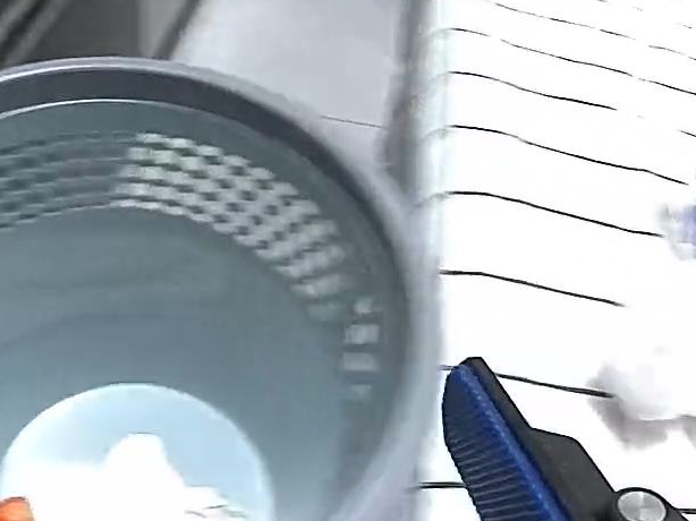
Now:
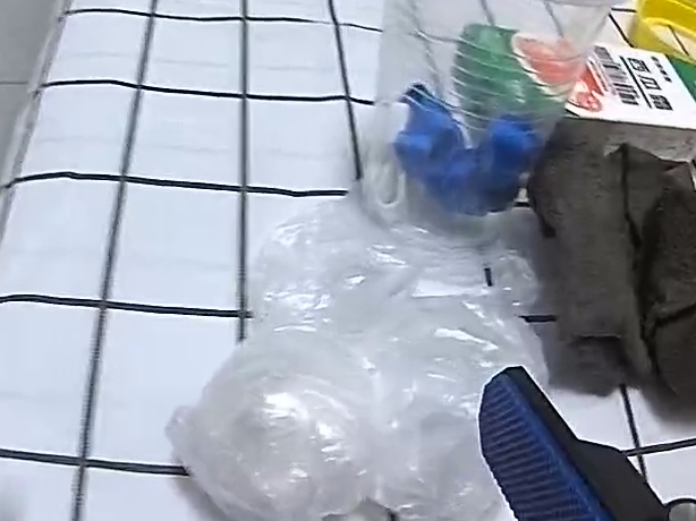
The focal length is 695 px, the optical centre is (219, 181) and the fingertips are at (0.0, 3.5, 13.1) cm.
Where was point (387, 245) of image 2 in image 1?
[688, 271]
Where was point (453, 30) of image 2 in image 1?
out of view
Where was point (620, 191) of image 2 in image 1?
out of view
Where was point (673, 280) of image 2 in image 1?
out of view
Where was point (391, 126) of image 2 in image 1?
[689, 195]
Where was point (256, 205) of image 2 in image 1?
[608, 234]
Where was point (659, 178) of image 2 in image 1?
out of view
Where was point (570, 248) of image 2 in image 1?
out of view
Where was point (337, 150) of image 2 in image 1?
[648, 205]
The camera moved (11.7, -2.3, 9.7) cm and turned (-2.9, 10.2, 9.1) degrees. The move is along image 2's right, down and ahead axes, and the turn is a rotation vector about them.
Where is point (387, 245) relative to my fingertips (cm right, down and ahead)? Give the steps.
Same point in image 1: (688, 271)
Lens distortion: too large to triangulate
Depth by eye ~ 21.2 cm
Right of the camera = (x - centre x) * depth / focal length = (387 - 219) * 21.2 / 695 = 5.1 cm
Down from the camera = (y - centre y) * depth / focal length = (245 - 181) * 21.2 / 695 = 2.0 cm
Offset = (right, down, depth) - fingertips = (5.1, 2.0, 21.2) - (0.0, 3.5, 13.1) = (5.1, -1.5, 8.1) cm
Between the fingers? no
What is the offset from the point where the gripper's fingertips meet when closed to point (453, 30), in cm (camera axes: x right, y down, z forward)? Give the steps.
Same point in image 1: out of view, so can't triangulate
Depth by eye ~ 16.1 cm
Right of the camera ~ 5.8 cm
Down from the camera ~ -3.7 cm
Offset = (right, down, depth) - fingertips = (5.8, -3.7, 16.1) - (0.0, 3.5, 13.1) = (5.8, -7.2, 3.0) cm
Between the fingers? no
